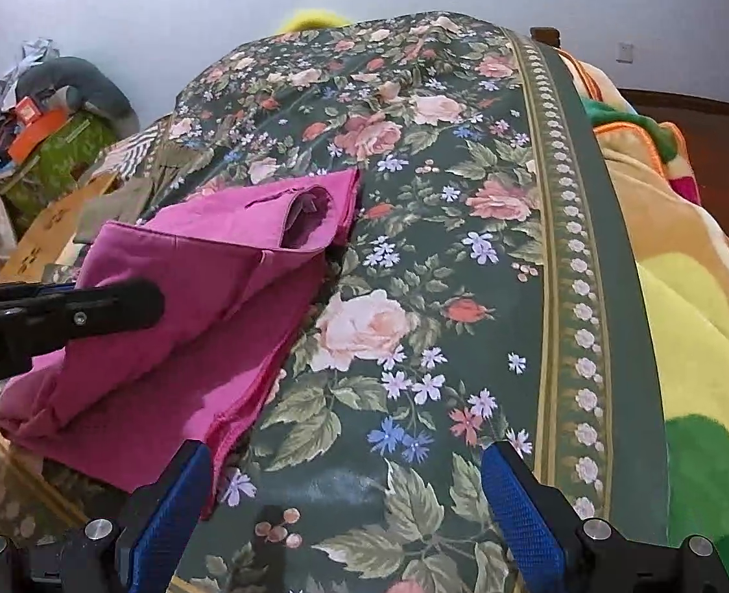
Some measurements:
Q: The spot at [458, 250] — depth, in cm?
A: Roughly 23.8 cm.
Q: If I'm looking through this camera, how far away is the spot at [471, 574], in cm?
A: Roughly 10.6 cm.
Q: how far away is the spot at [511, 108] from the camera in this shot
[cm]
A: Roughly 35.2 cm.
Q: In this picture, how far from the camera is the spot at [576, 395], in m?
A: Roughly 0.163 m.
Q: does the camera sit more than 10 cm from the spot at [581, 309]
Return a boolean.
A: True
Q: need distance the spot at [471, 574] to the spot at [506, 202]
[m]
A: Roughly 0.238 m.
